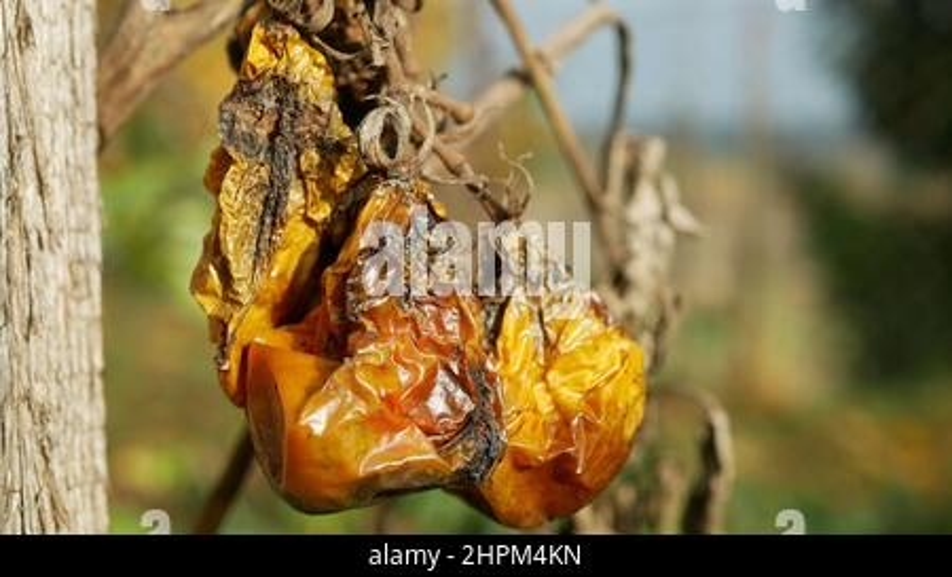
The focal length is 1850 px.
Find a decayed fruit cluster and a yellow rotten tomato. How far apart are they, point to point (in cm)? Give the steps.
Decayed fruit cluster: pixel (388, 351), depth ≈ 29.8 cm
Yellow rotten tomato: pixel (269, 191), depth ≈ 31.1 cm
Offset across the image ≈ 3.4 cm
Depth offset = 31.1 - 29.8 = 1.3 cm
Distance = √(offset across the image² + depth offset²) = √(3.4² + 1.3²) = 3.6 cm
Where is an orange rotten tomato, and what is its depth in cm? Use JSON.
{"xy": [561, 402], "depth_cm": 32.4}
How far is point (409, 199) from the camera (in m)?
0.306
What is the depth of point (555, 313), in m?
0.331
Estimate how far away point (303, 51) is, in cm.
31.2
